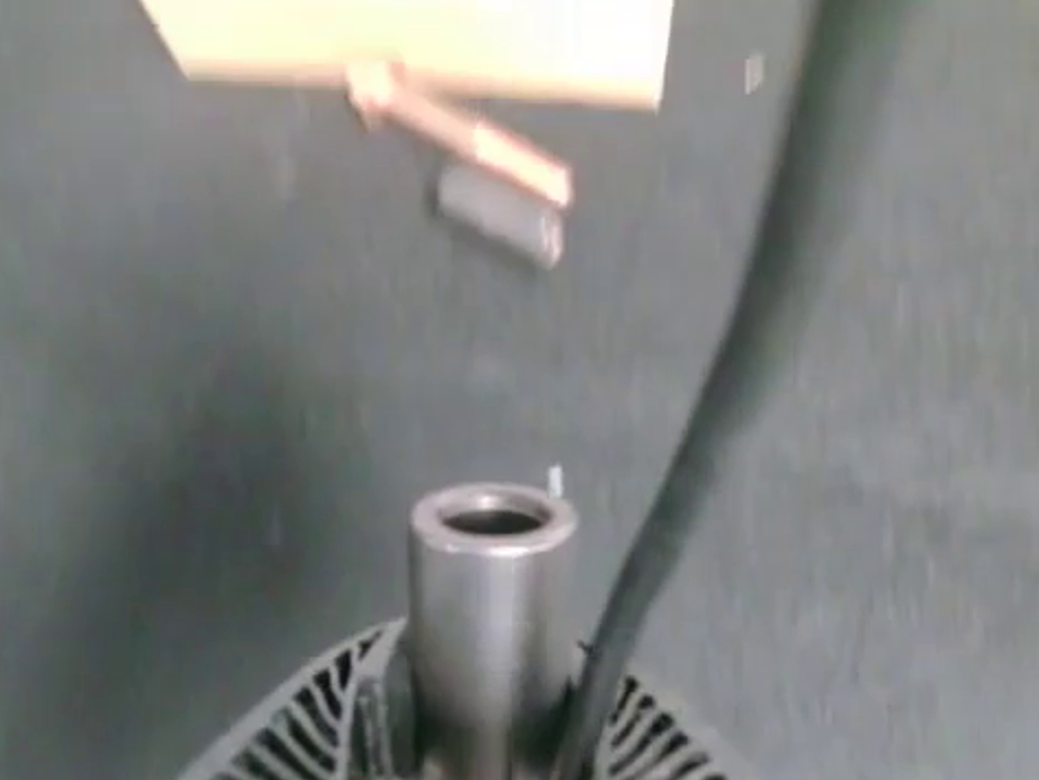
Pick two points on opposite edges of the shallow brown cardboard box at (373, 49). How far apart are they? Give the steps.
Real span ≈ 15.0 cm
Endpoints: (170, 49), (666, 49)
Span in pixels = 666 - 170 = 496 px
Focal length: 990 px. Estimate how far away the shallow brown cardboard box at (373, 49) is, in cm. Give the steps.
Distance = focal length * real span / span in pixels = 990 * 15.0 / 496 = 29.9 cm
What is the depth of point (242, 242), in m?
0.287
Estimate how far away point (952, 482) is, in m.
0.251
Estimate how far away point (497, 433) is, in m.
0.264
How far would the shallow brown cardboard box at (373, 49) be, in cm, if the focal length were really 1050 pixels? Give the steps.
Distance = focal length * real span / span in pixels = 1050 * 15.0 / 496 = 31.8 cm
